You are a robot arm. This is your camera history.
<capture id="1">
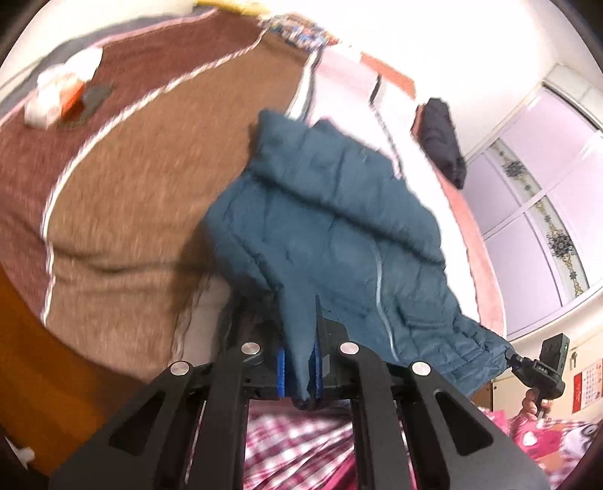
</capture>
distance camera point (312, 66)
about 37.4in
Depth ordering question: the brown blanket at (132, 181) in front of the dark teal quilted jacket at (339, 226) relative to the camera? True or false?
true
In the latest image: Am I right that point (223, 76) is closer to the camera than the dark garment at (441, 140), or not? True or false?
true
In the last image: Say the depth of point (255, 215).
about 11.2in
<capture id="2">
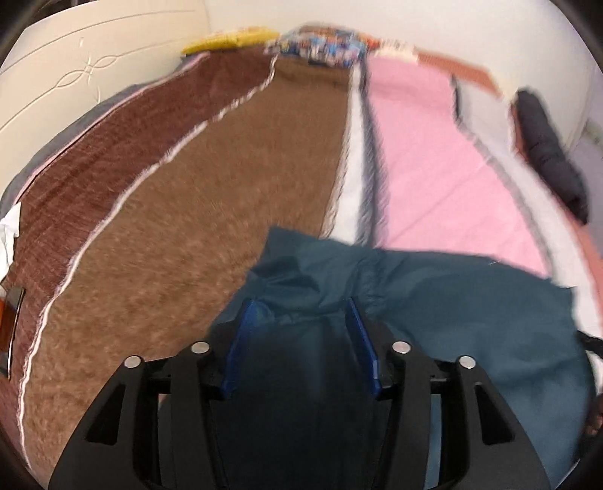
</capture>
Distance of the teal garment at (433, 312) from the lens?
about 6.5in
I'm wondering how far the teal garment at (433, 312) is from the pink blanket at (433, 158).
about 13.3in
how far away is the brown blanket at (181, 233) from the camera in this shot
about 9.0in
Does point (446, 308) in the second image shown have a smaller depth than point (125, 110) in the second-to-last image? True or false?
true
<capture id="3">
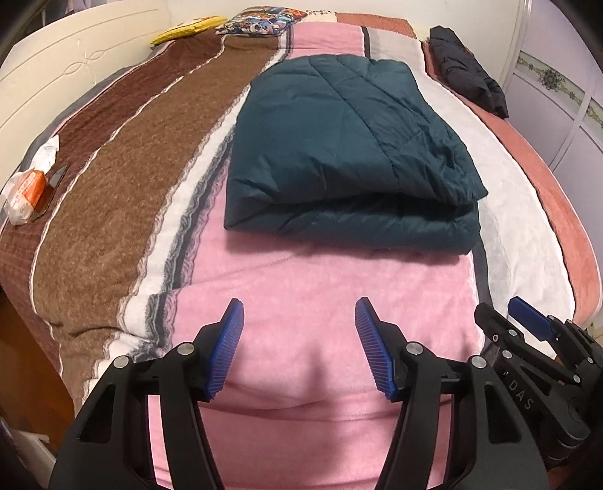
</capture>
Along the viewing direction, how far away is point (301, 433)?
about 6.2in
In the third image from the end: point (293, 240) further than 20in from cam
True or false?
false
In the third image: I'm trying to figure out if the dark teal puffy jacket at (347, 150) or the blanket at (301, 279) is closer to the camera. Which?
the dark teal puffy jacket
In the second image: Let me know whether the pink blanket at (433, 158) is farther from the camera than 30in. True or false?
false
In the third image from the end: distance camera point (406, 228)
about 17.0in
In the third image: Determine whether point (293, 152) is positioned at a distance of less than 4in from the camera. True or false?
false
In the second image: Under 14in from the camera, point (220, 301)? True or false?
true
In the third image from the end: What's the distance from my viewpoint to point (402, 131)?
about 42.5in
